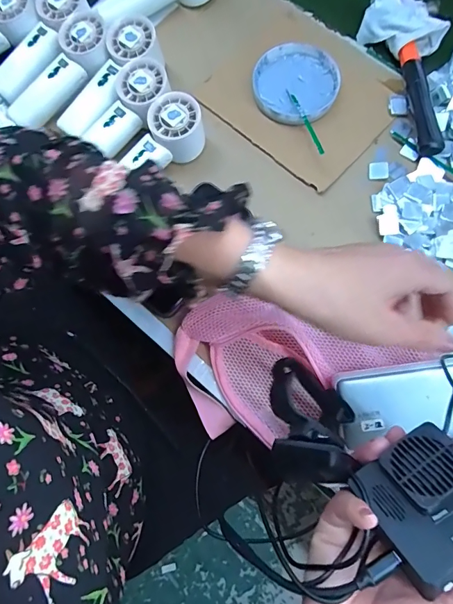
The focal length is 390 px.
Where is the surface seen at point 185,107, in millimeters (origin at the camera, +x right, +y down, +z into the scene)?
(-44, -209, 419)

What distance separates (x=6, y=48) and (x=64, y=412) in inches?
18.07

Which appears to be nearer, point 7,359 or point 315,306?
point 315,306

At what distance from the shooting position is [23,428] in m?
0.22

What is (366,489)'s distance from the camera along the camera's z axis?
0.26 m

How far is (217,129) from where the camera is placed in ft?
1.58

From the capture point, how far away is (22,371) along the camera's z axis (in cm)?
36.9

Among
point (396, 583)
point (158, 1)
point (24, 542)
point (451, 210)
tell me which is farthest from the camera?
point (158, 1)

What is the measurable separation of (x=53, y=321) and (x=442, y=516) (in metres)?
0.42

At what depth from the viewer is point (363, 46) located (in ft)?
1.64

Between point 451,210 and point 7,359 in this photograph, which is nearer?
point 7,359

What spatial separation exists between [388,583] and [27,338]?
41.9 centimetres

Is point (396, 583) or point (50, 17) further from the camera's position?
point (50, 17)

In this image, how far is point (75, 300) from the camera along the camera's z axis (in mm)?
463

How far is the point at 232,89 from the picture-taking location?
19.07 inches

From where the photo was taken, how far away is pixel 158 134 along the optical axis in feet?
1.36

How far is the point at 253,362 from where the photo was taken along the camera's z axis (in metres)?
0.39

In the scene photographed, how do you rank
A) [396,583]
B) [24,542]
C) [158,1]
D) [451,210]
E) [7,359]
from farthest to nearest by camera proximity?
[158,1] → [451,210] → [7,359] → [396,583] → [24,542]

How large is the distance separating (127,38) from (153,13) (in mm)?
99

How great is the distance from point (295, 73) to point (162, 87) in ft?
0.55

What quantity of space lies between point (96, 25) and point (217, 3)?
0.17m

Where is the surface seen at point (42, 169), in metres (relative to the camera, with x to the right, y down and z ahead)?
(-0.109, -0.079, 0.231)

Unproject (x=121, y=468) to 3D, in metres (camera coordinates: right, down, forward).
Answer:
(-0.099, 0.158, 0.369)
